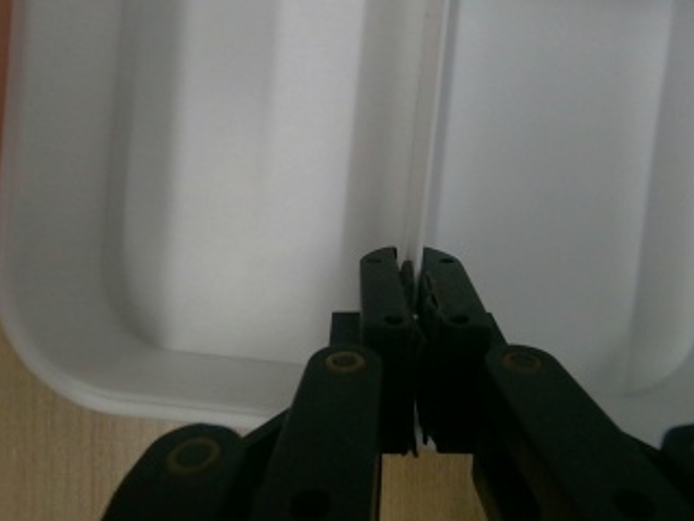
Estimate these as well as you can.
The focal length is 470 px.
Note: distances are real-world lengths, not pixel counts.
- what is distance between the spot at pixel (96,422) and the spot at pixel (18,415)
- 1.9cm
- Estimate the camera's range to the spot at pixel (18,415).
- 11.9cm
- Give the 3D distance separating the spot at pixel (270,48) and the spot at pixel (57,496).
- 12.2cm
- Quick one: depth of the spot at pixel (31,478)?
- 12.0cm
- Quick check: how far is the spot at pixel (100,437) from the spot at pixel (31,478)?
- 2.0cm
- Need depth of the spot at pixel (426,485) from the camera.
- 12.3cm
